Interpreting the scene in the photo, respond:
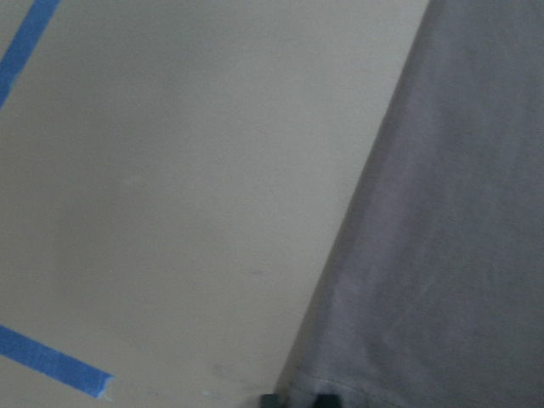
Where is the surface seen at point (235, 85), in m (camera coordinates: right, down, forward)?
(-0.016, -0.052, 0.171)

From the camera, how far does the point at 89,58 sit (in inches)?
6.68

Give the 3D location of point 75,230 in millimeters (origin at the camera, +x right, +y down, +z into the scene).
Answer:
(-81, 10, 162)

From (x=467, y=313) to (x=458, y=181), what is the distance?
56 millimetres

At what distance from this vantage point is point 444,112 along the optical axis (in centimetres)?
17.4

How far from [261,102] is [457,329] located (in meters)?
0.126

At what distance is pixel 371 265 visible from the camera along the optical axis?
166mm

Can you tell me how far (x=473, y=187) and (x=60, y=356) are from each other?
0.185 m

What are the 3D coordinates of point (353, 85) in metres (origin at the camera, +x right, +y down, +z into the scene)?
(0.035, -0.053, 0.173)

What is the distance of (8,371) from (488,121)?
0.740ft

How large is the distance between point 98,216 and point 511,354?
0.591ft

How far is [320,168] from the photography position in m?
0.169

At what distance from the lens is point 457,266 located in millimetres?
167

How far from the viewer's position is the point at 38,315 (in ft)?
0.517

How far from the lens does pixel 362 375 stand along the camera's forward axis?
0.524 feet

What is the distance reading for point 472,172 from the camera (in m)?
0.172

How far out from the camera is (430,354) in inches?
6.39

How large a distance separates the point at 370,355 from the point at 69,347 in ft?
0.396
